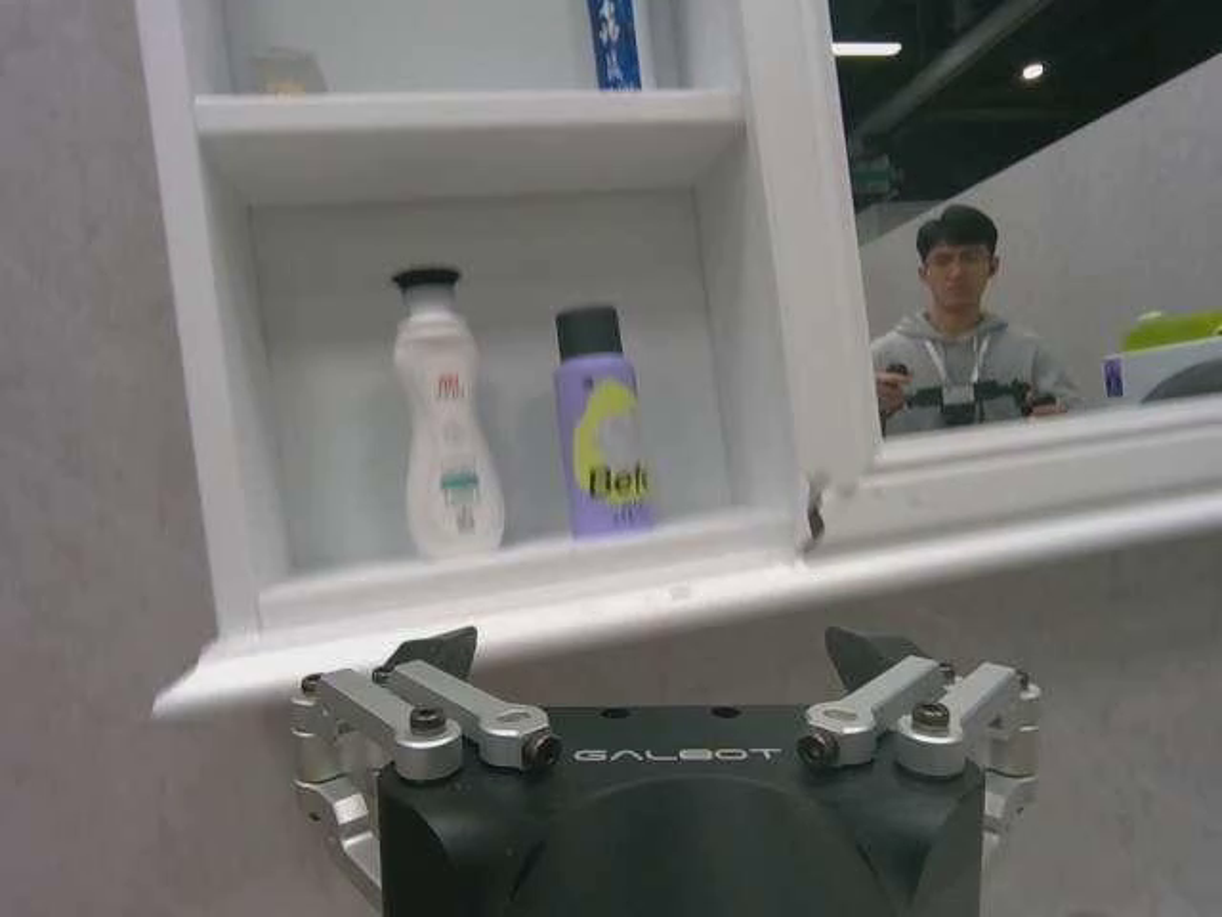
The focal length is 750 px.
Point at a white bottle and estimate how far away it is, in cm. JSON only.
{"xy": [455, 505], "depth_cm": 38.1}
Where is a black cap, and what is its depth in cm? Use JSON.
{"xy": [587, 329], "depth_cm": 40.8}
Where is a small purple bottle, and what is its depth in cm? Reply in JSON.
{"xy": [596, 381], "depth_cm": 40.4}
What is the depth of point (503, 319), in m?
0.463
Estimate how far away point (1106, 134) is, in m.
0.469
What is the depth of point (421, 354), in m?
0.390
